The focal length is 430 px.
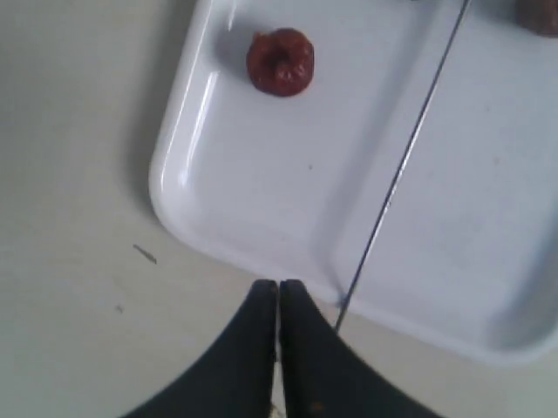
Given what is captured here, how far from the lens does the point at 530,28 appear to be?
0.170 metres

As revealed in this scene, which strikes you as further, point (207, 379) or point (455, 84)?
point (455, 84)

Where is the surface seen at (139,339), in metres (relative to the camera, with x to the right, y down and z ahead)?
(-0.068, 0.073, 0.213)

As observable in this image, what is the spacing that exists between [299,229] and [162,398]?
0.438 ft

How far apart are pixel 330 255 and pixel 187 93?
95mm

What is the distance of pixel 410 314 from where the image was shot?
7.68 inches

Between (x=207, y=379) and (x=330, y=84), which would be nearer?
(x=207, y=379)

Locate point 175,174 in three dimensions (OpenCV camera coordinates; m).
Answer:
(-0.045, -0.008, 0.192)

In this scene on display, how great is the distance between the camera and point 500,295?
0.192 meters

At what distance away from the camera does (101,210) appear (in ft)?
0.667

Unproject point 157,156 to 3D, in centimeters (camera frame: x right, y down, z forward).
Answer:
(-5.2, -1.5, 18.6)

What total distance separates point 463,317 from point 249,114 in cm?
13.2

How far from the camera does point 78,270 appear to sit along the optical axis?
0.688 feet

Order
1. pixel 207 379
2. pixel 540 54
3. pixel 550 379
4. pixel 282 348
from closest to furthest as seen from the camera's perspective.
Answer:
pixel 207 379, pixel 282 348, pixel 540 54, pixel 550 379

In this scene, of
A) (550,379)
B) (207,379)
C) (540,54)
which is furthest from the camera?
(550,379)

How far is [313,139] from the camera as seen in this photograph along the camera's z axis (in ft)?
0.616

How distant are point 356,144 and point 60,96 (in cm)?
13.4

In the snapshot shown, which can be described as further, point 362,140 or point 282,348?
point 362,140

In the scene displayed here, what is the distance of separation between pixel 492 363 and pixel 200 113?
16.8 centimetres

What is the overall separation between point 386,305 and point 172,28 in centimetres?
15.5

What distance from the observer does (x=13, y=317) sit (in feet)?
0.713

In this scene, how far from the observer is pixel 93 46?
191 millimetres

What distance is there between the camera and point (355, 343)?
0.203m
